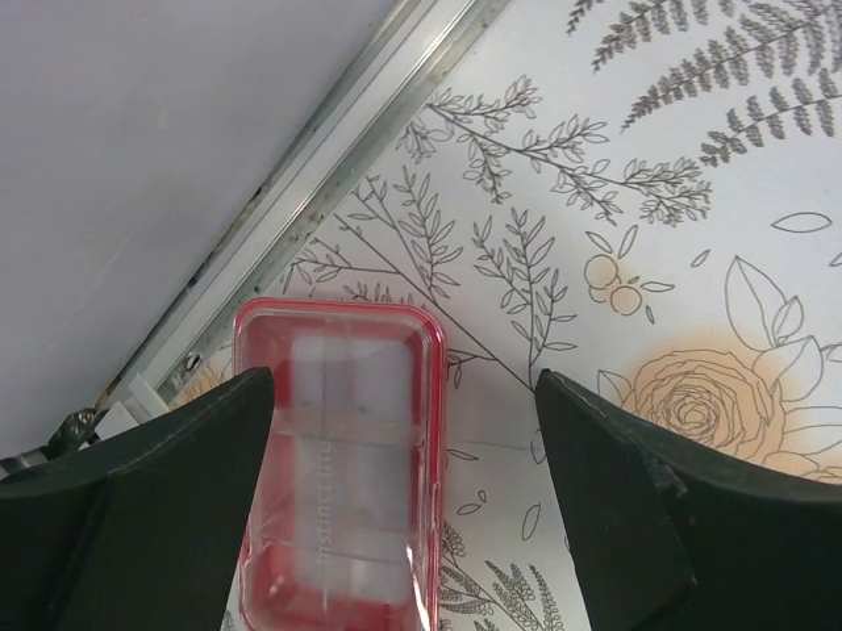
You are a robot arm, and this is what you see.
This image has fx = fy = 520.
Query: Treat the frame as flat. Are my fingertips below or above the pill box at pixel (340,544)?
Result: above
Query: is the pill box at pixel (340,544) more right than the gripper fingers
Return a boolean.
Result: false
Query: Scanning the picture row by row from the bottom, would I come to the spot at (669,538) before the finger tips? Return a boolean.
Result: true
